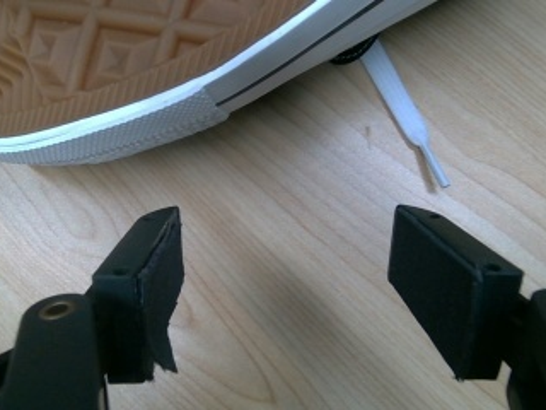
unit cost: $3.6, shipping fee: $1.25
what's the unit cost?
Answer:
it's $3.6
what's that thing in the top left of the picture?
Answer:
it's the brown rubber sole of a shoe.
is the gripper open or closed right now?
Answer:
it's open
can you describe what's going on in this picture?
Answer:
a shoe with a brown patterned sole and white sides is tipped over on a light wood-grain surface, with a white lace end sticking out beside it. two black gripper fingers reach in from the bottom corners, with nothing between them but the bare surface.
So how far is point (493,275) from the sneaker near (106,77)? Tell me briefly.
Answer:
approx 100 mm
Give the depth of the sneaker near (106,77) relative to the camera. Tell me briefly.
Answer:
Estimated at 97 mm.
